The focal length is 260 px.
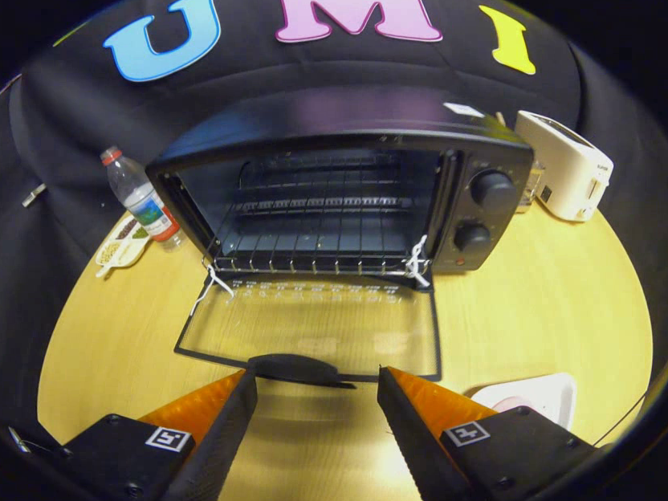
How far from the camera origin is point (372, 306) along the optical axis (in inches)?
9.93

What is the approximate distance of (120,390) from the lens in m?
0.182

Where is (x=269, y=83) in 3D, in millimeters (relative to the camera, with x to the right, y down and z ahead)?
(-143, -459, 471)

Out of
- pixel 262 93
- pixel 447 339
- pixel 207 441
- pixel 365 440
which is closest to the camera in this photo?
pixel 207 441

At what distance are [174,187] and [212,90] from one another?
0.515m

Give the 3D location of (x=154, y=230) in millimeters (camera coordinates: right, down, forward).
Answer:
(-250, -36, 299)

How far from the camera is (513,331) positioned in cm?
21.4

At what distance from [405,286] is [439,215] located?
10.3 centimetres

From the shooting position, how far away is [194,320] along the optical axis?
0.252 metres

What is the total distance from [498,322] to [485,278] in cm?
6.3

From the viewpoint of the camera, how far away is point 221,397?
0.319ft

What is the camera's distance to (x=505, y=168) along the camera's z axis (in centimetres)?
14.7

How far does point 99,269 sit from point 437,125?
1.836ft

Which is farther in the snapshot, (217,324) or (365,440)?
(217,324)

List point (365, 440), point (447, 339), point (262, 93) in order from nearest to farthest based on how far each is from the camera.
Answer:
point (365, 440), point (447, 339), point (262, 93)

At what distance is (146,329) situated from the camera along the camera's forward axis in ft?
0.807

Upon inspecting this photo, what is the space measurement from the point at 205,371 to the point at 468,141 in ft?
1.044

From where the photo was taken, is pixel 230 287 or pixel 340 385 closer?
pixel 340 385

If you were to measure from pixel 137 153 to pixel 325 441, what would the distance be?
0.895 m

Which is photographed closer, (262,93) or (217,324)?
(217,324)

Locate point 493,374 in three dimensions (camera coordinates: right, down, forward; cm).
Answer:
(15.8, 13.4, 18.6)

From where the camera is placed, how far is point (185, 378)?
0.670 ft

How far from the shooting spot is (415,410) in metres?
0.087
